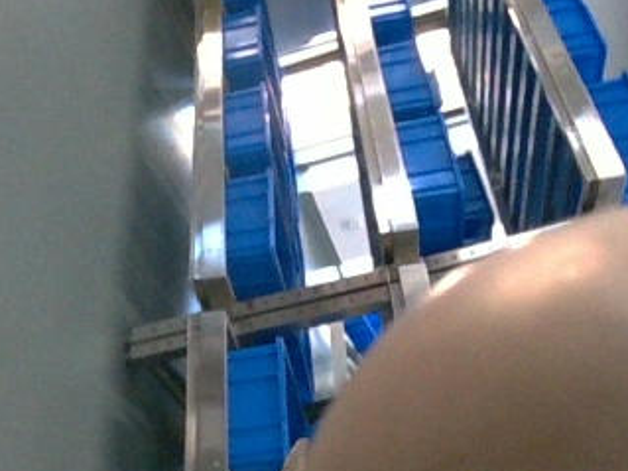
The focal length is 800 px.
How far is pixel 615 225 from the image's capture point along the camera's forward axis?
0.074 metres

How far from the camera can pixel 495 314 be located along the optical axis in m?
0.068

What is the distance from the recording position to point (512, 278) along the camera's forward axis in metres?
0.071

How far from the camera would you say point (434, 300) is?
77 millimetres

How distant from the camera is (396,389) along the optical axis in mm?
68

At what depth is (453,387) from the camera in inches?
2.54

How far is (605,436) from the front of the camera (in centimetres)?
5.8

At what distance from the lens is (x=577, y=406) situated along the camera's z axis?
59 mm
